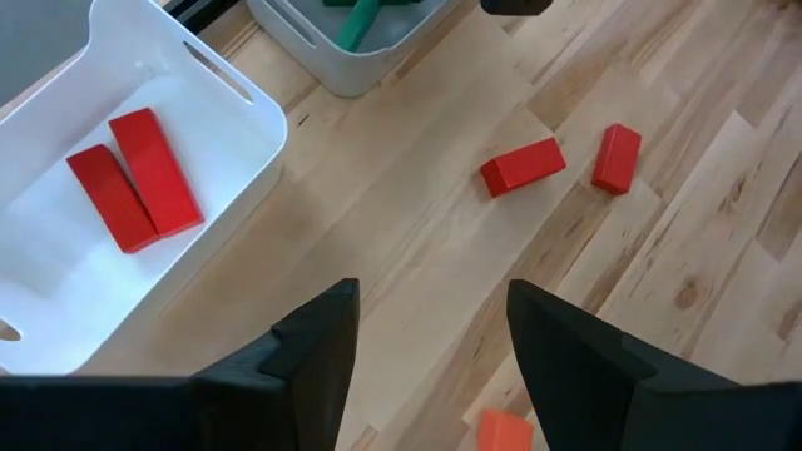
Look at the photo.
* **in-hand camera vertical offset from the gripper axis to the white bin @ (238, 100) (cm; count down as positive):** -4
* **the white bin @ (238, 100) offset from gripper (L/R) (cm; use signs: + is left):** 13
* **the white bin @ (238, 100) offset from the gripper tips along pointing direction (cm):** 20
